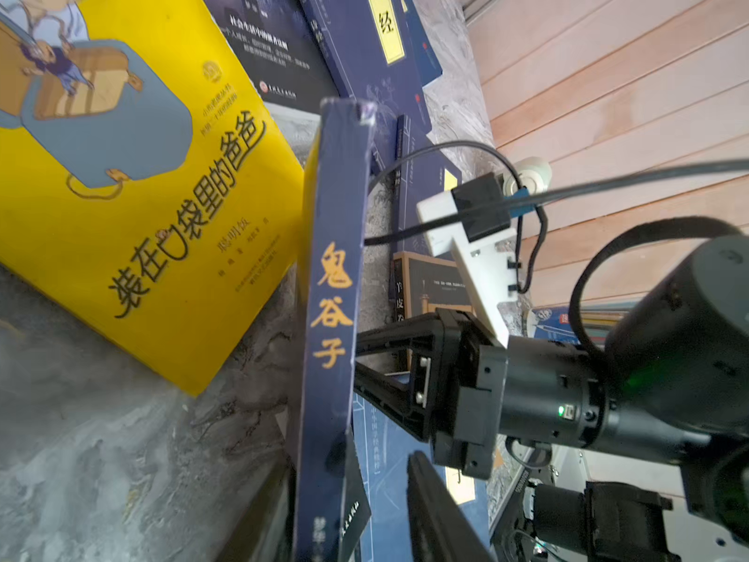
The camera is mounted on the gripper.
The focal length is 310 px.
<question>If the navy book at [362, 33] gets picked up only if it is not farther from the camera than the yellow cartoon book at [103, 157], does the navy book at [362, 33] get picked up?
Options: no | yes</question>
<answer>no</answer>
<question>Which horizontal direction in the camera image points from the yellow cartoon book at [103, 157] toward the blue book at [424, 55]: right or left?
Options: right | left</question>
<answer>right</answer>
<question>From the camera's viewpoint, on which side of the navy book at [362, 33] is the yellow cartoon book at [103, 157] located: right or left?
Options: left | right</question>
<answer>left</answer>
